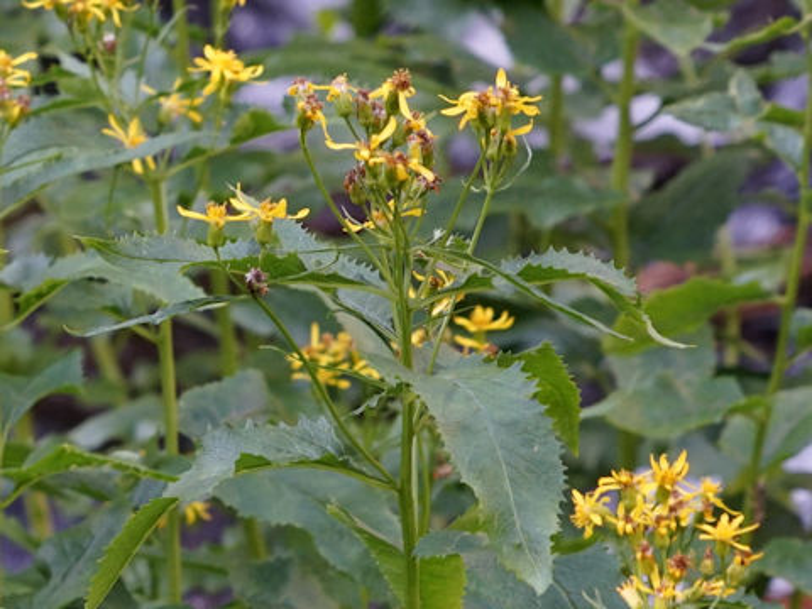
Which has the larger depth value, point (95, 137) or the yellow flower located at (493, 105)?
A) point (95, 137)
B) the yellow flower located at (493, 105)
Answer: A) point (95, 137)
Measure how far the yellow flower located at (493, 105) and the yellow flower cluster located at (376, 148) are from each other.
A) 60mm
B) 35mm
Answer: B) 35mm
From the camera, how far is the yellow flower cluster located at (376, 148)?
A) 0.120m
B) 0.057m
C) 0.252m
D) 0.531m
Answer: D) 0.531m
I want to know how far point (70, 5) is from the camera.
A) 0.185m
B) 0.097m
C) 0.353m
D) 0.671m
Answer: D) 0.671m
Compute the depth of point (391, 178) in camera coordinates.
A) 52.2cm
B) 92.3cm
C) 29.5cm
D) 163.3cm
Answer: A) 52.2cm
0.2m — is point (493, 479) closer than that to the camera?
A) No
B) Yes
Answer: A) No
